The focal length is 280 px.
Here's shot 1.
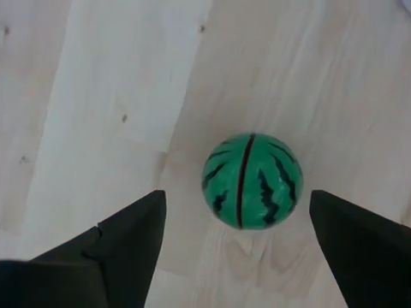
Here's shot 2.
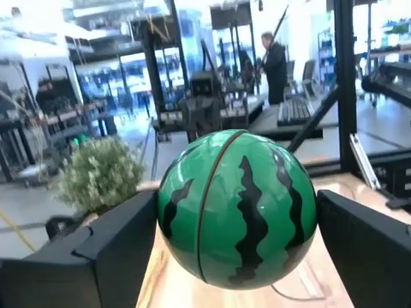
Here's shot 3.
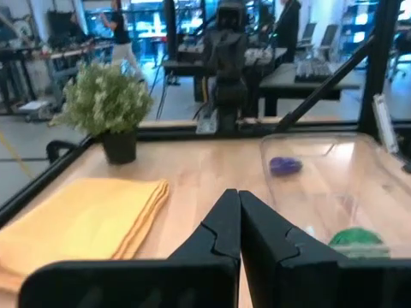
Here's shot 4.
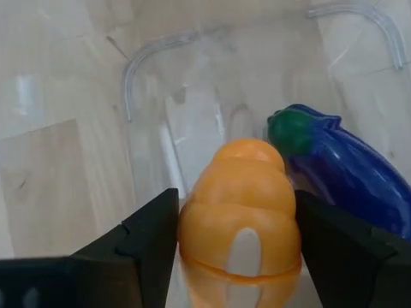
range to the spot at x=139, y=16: 15 cm.
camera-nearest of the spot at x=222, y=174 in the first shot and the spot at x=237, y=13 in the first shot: The spot at x=222, y=174 in the first shot.
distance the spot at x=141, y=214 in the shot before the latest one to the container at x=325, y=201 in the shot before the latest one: 29 cm.
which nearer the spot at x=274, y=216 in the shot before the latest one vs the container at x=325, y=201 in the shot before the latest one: The spot at x=274, y=216 in the shot before the latest one.
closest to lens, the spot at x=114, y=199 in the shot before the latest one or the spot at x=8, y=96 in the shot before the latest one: The spot at x=114, y=199 in the shot before the latest one.
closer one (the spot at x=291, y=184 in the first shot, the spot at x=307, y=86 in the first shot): The spot at x=291, y=184 in the first shot.
